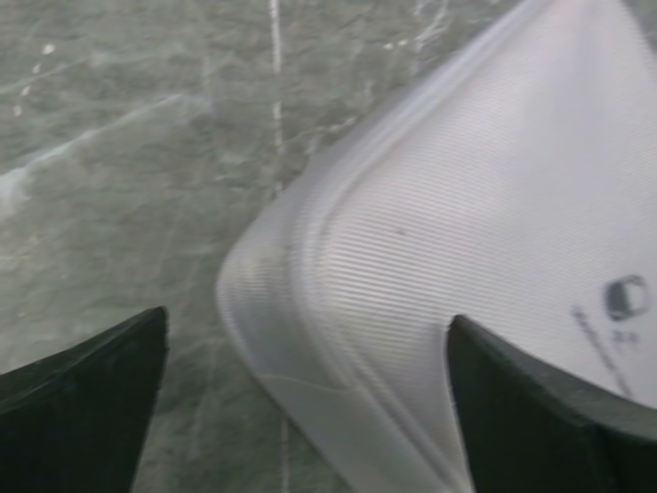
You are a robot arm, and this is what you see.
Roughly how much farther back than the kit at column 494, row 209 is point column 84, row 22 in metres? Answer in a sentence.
It's 0.033 metres deeper.

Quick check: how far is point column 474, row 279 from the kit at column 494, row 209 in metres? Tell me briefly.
Around 0.028 metres, point to point.

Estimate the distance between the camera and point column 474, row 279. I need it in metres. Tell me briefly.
Depth: 0.172 metres.

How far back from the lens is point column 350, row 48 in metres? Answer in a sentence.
It's 0.276 metres away.

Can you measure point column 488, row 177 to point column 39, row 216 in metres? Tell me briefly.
roughly 0.173 metres

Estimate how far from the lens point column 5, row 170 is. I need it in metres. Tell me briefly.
Roughly 0.193 metres from the viewpoint.

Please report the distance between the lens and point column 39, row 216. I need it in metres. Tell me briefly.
0.196 metres.

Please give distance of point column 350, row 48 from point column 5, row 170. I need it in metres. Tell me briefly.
Straight line: 0.178 metres.

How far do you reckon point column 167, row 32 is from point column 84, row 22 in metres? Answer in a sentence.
I'd say 0.035 metres.

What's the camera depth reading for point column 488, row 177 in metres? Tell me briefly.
Somewhere near 0.182 metres.

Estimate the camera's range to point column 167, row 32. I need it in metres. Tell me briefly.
Approximately 0.230 metres.

